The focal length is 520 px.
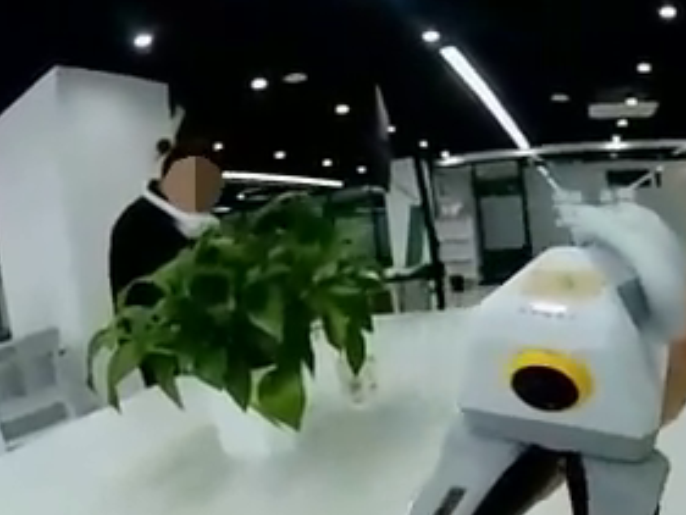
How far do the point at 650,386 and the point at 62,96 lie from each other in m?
3.626

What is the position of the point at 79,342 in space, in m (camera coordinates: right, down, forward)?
(-1.646, 0.453, 2.893)

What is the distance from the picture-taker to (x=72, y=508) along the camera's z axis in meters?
0.543

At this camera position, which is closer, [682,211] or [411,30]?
[411,30]

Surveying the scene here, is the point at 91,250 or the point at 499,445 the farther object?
the point at 91,250

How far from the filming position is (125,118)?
343.7cm

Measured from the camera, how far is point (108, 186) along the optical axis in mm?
3243

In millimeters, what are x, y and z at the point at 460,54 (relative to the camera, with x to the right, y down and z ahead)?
(969, -1798, 4163)

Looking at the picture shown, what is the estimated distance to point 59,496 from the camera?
0.585 metres

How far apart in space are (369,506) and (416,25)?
4057 mm

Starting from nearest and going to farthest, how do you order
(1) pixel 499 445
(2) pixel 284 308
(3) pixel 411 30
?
1. (1) pixel 499 445
2. (2) pixel 284 308
3. (3) pixel 411 30

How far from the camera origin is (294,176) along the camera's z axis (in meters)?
5.860

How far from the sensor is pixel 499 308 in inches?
6.11

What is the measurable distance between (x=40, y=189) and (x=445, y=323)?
9.295 feet

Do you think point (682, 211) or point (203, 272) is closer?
point (203, 272)

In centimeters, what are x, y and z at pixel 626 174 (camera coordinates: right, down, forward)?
(327.7, -115.1, 542.4)

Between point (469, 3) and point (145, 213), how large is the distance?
10.375 feet

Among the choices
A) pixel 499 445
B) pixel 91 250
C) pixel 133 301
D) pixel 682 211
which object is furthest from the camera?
pixel 682 211

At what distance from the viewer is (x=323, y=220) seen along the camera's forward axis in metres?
0.689

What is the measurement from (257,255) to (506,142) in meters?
5.755

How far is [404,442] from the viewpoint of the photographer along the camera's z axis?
645 mm

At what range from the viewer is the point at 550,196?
5522mm

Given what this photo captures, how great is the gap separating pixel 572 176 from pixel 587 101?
941mm
